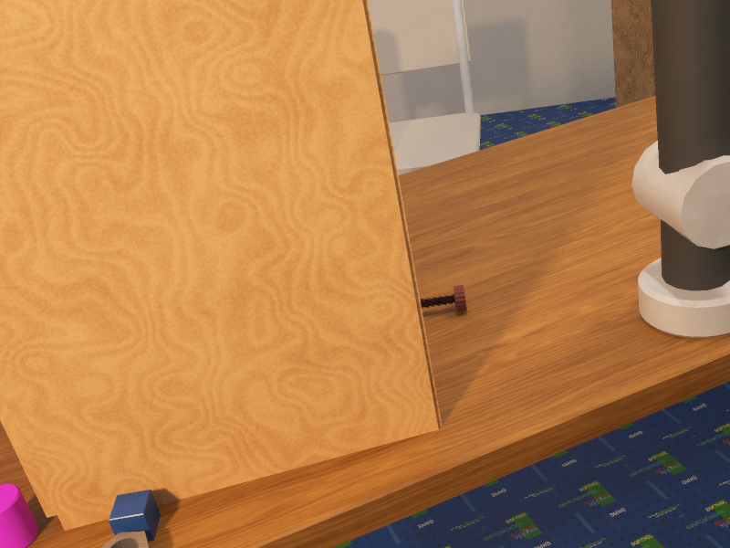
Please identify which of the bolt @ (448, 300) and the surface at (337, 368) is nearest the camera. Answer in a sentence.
Between the surface at (337, 368) and the bolt @ (448, 300), the nearer to the camera turns out to be the surface at (337, 368).
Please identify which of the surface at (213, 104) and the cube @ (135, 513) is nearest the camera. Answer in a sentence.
Between the cube @ (135, 513) and the surface at (213, 104), the nearer to the camera turns out to be the surface at (213, 104).
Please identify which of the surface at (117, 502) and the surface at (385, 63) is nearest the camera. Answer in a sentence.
Between the surface at (385, 63) and the surface at (117, 502), the nearer to the camera turns out to be the surface at (117, 502).
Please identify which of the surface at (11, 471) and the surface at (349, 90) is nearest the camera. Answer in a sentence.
Between the surface at (349, 90) and the surface at (11, 471), the nearer to the camera turns out to be the surface at (349, 90).
